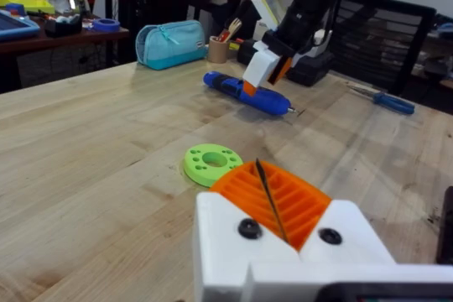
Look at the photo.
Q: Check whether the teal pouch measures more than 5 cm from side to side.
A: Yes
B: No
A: A
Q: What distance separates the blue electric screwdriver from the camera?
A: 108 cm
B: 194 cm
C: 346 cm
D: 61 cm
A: D
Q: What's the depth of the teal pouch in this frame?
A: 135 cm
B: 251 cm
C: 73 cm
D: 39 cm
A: C
